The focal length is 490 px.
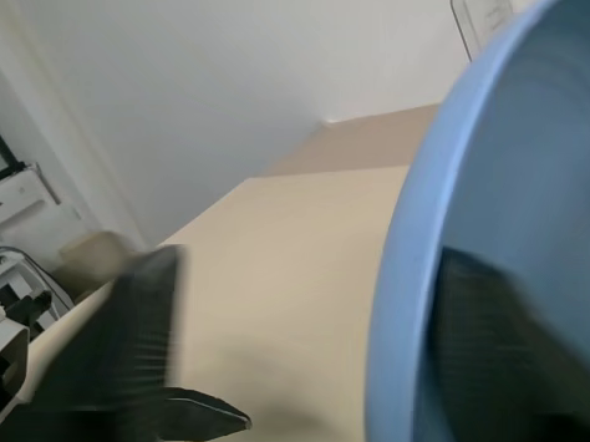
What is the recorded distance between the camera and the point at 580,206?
169mm

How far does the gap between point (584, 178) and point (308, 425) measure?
0.209 meters

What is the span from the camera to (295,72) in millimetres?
865

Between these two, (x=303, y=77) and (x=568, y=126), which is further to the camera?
(x=303, y=77)

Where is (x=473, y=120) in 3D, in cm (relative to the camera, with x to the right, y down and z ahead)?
(2.9, -1.7, 8.4)

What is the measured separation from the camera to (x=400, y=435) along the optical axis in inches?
3.03

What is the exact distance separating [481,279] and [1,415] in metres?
0.188

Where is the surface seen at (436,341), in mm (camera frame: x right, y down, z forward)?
(21, 18, 77)

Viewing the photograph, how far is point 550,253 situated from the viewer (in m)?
0.162

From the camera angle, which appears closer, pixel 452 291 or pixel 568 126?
pixel 452 291

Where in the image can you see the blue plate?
[528,245]

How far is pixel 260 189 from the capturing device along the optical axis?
2.528 feet

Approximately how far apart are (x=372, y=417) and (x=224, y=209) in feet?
2.294

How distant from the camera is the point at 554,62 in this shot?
0.489ft

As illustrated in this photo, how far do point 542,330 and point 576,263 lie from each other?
0.376 feet

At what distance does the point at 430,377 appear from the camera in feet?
0.252

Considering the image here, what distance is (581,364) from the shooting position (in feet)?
0.223
